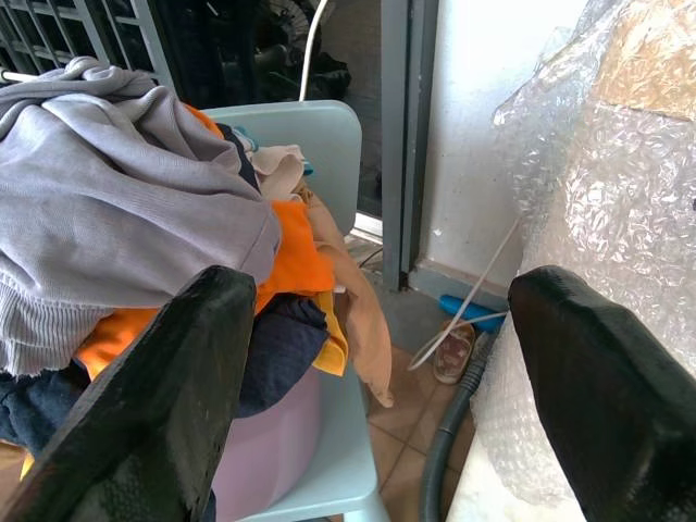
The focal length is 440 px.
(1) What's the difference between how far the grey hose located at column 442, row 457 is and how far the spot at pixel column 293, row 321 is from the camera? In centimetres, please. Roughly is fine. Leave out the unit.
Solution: 54
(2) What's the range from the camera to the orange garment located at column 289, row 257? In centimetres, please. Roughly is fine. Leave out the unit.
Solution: 32
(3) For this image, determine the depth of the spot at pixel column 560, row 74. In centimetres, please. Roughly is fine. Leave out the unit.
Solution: 22
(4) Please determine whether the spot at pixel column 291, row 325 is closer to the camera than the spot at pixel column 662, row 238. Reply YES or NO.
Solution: NO
